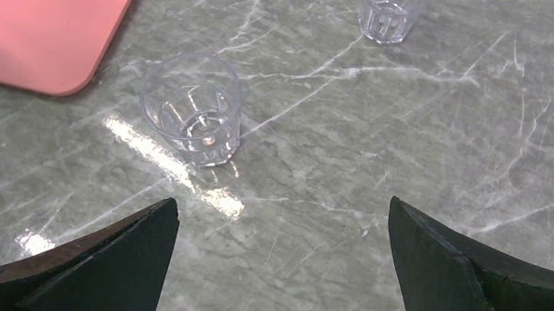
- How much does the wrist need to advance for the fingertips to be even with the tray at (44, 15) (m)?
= 0.327
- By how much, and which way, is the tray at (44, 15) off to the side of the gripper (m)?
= left by 0.294
